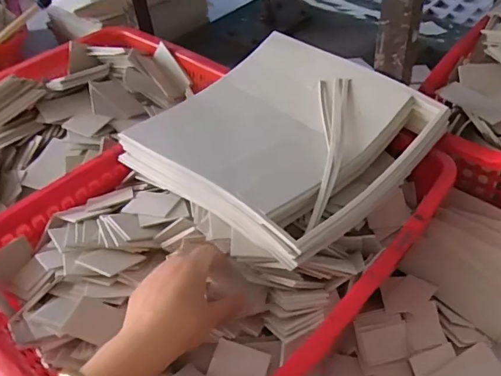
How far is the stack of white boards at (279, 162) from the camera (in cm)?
54.5
